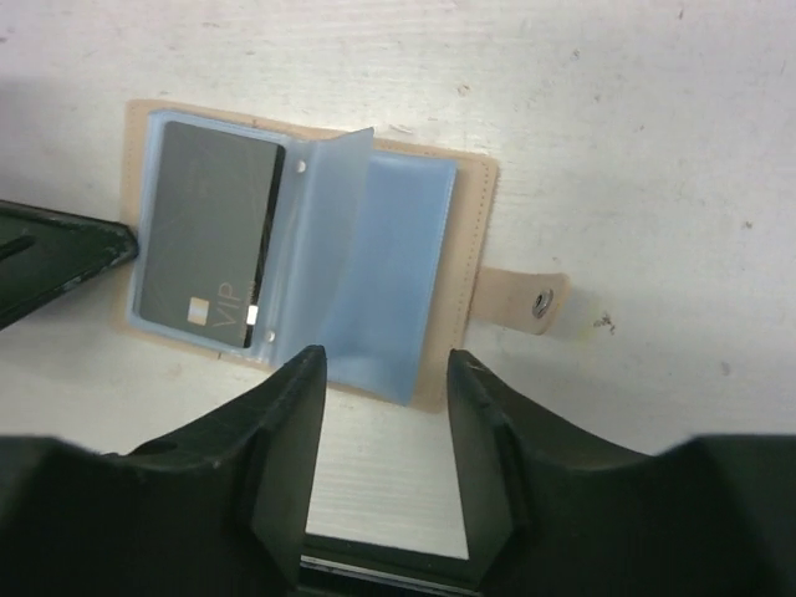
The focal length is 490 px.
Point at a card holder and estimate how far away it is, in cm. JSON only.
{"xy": [357, 230], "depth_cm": 19.9}
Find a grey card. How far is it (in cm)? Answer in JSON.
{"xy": [217, 189], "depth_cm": 20.6}
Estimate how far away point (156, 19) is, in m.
0.209
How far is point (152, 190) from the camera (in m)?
0.209
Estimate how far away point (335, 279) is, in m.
0.204
